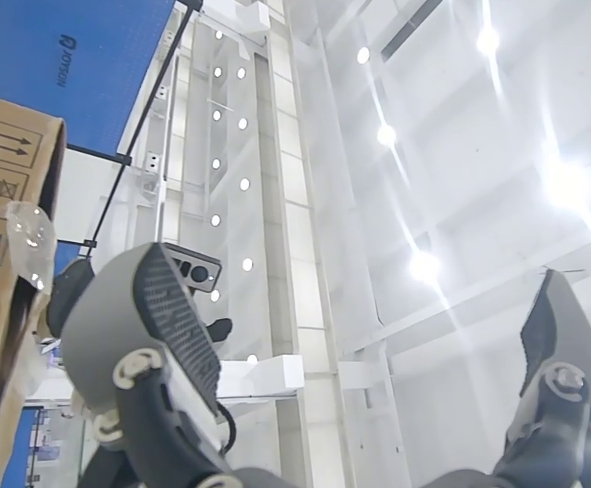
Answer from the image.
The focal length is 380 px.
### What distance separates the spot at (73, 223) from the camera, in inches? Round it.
142 inches

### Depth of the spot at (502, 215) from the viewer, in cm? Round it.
382 centimeters

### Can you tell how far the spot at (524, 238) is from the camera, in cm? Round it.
360 centimeters

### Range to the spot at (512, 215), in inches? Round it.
147 inches

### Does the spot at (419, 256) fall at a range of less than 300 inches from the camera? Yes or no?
yes

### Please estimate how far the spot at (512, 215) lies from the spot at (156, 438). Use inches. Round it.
172 inches

